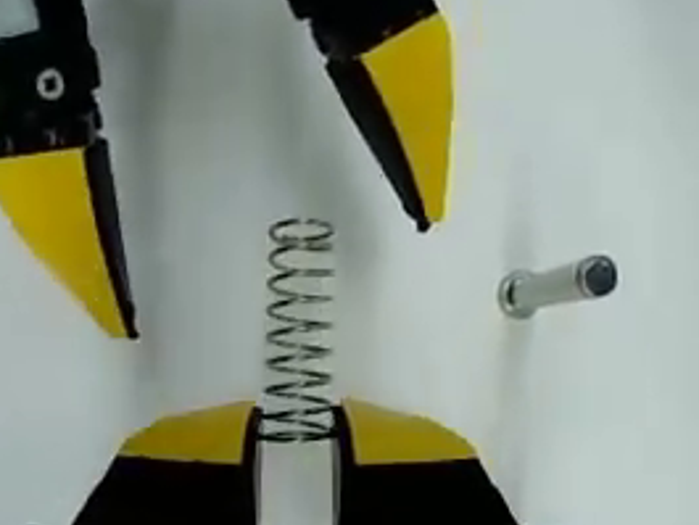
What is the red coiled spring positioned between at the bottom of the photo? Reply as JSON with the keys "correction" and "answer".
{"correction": "The spring is not red; it is a dark metallic colour.", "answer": "Two black and yellow jaws"}
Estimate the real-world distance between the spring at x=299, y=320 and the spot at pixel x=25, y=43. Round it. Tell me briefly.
12cm
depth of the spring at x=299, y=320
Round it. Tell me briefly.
About 18cm from the camera.
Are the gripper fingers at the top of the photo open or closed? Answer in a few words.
They are open.
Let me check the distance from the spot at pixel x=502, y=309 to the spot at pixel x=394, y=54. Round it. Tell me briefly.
Somewhere around 11cm.
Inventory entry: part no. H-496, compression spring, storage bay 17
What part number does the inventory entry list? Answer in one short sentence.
The part number listed is H-496.
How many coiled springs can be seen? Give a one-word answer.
One
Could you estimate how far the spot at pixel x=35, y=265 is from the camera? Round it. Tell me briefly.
18cm from the camera.
